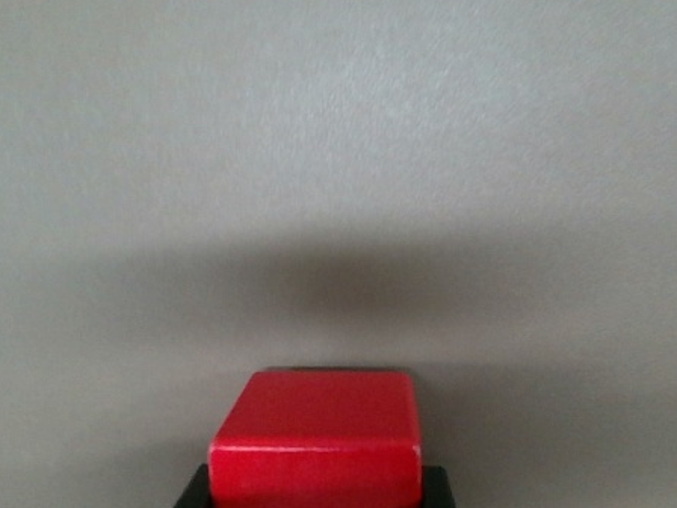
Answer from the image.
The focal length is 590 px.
Compute the depth of the point at (455, 325) in camera coordinates. No need to be exact. Tell me briefly. 18 cm.
Along the viewing direction, how far away is the red block? No need to be exact. Tell me briefly. About 13 cm from the camera.
